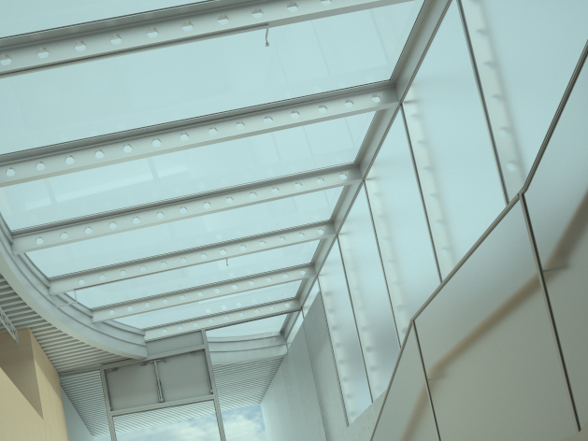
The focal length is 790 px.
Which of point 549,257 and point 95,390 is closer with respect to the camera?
point 549,257

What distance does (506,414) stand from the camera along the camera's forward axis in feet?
12.0

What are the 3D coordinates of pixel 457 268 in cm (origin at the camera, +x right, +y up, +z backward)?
(81, -24, -412)

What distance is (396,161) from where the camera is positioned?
9664 mm

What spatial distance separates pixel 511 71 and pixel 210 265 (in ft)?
22.5

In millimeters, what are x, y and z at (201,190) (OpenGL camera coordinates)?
(-1146, 349, -10392)

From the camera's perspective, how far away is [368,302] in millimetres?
11188

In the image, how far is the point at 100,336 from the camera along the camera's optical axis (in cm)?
1325

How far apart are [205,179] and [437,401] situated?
6163 mm

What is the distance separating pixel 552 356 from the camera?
325 cm

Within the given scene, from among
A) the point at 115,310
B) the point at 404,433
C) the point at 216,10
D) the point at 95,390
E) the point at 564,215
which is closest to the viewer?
the point at 564,215

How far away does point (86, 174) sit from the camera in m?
9.23

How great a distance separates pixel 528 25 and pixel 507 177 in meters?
1.10

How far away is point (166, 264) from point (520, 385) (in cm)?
885

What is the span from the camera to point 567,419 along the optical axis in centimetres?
314

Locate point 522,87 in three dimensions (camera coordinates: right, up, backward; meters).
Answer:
(1.72, 0.94, -6.78)

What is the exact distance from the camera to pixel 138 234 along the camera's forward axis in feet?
36.1

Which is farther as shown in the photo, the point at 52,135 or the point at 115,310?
the point at 115,310

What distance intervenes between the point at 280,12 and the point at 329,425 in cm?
846

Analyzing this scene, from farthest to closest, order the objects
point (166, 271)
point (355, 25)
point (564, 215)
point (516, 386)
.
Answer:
point (166, 271)
point (355, 25)
point (516, 386)
point (564, 215)

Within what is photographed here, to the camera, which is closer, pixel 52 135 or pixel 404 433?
pixel 404 433

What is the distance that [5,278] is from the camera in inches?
381

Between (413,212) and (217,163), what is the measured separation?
2370 millimetres
